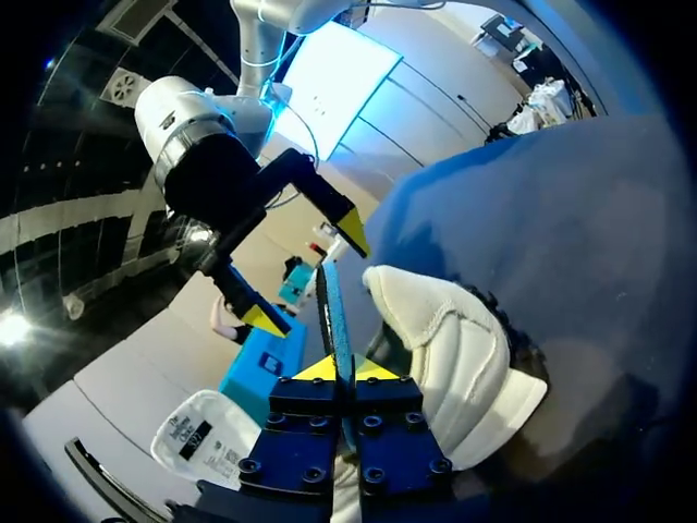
Input: Using depth, how far is the point at (180, 423) from the point at (208, 305)? Round it. Reply in plain English.
Output: Estimated: 258 centimeters.
Input: How far would I have to move to get from the point at (530, 287) to the point at (499, 206) in a straight line? Round it. Reply in plain English.
Output: They're about 14 centimeters apart.
Input: Say the depth of the point at (180, 423). Round it. Reply in plain English.
Output: It's about 9 centimeters away.
Input: Between the point at (253, 381) and the point at (344, 140), how far is it? Round it. Reply in plain English.
Output: approx 205 centimeters
